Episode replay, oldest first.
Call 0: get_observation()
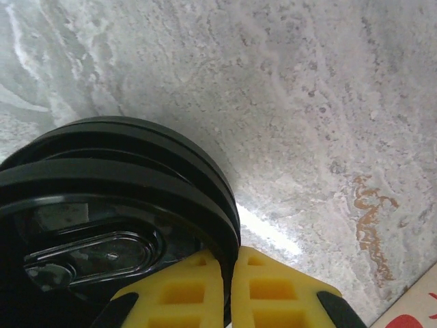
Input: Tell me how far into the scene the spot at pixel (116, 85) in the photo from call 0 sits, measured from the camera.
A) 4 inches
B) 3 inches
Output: A) 4 inches
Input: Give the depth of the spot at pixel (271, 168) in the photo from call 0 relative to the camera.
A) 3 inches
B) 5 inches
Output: B) 5 inches
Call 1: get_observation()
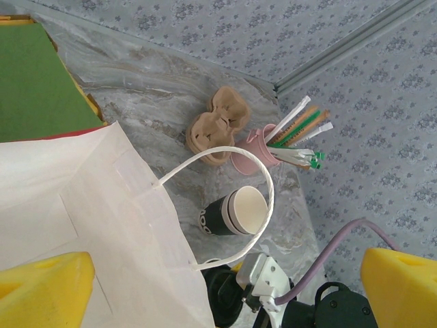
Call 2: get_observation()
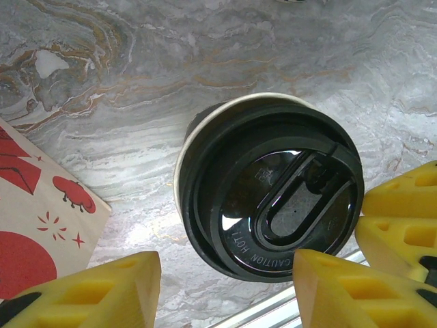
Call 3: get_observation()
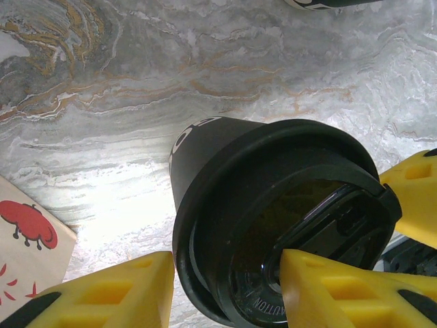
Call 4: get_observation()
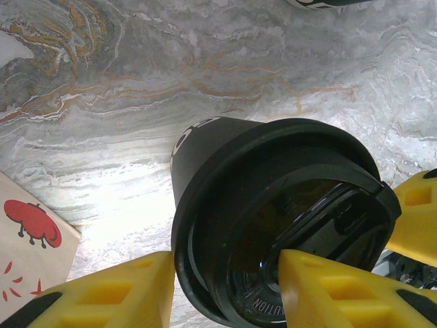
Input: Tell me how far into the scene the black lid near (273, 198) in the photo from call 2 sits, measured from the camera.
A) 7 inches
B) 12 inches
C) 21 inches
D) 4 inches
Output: D) 4 inches
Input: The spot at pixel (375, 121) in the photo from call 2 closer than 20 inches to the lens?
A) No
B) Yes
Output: B) Yes
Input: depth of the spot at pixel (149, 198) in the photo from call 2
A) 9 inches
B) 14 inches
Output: A) 9 inches
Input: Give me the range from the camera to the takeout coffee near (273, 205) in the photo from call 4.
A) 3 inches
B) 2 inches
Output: A) 3 inches
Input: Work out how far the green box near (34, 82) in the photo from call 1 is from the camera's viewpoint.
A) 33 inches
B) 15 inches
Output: B) 15 inches
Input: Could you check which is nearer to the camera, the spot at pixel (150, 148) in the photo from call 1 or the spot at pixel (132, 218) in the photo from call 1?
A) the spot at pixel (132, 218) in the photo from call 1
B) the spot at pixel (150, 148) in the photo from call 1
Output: A) the spot at pixel (132, 218) in the photo from call 1
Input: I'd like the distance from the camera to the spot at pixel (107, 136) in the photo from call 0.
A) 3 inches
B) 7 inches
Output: A) 3 inches
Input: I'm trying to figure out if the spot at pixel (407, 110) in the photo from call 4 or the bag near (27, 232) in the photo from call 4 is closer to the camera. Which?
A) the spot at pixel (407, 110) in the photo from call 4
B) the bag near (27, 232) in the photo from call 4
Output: B) the bag near (27, 232) in the photo from call 4
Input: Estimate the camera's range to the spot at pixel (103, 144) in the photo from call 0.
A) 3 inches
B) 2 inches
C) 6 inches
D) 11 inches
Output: A) 3 inches
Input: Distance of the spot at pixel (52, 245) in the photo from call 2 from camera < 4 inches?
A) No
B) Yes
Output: A) No
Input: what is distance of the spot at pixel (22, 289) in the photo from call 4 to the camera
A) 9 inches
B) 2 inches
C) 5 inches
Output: C) 5 inches
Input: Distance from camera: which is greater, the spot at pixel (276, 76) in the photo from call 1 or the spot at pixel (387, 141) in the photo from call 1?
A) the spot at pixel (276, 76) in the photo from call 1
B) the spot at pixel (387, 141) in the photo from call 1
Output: A) the spot at pixel (276, 76) in the photo from call 1
